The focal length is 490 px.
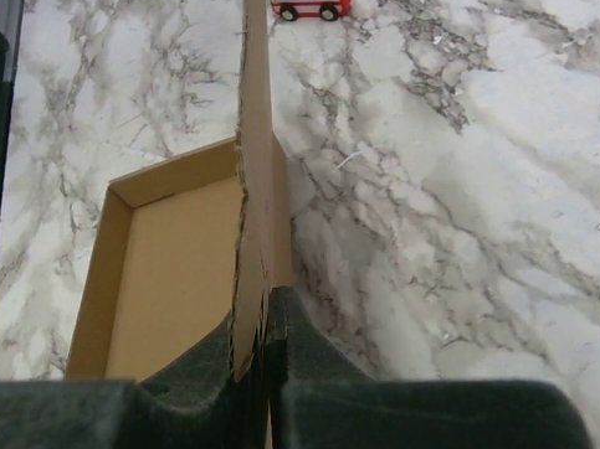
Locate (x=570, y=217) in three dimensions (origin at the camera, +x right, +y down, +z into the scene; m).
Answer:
(0.150, -0.004, 0.271)

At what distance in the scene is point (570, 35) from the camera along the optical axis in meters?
0.33

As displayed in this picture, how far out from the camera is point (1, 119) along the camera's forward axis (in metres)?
0.51

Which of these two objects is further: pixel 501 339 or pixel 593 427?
pixel 501 339

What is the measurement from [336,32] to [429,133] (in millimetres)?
138

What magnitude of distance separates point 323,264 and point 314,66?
17.7cm

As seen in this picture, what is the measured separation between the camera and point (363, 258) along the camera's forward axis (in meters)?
0.30

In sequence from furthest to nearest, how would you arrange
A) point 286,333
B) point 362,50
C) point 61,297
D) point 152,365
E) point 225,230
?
point 362,50, point 61,297, point 225,230, point 152,365, point 286,333

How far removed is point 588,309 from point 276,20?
34.1 centimetres

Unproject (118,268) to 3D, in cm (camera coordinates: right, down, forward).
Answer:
(-12.6, 3.1, 33.8)

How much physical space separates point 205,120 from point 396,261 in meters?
0.21

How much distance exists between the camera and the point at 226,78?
0.42m

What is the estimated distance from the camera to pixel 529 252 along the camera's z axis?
10.59 inches

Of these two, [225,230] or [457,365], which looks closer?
[457,365]

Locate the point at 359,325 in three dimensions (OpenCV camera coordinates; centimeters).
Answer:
(3.4, 5.8, 27.8)

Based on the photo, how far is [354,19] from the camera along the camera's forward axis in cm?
40.8

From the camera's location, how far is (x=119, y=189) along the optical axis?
35.7 cm

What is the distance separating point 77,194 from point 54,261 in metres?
0.06

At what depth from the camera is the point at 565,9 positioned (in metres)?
0.34

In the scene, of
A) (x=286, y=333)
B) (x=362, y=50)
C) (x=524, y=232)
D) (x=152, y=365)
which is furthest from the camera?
(x=362, y=50)

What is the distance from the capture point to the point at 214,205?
0.35 metres

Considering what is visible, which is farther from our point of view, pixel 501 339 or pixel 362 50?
pixel 362 50

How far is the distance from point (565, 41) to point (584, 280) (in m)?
0.17
